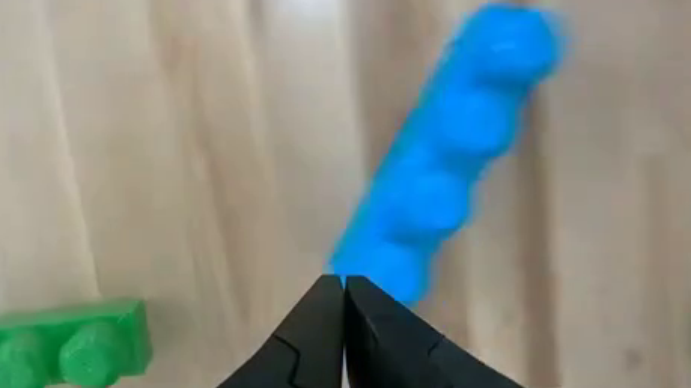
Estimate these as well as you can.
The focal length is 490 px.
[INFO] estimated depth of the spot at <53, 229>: 215 millimeters.
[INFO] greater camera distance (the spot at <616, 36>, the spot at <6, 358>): The spot at <616, 36>.
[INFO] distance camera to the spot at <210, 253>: 226 millimeters.
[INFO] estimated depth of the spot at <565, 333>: 254 millimeters.
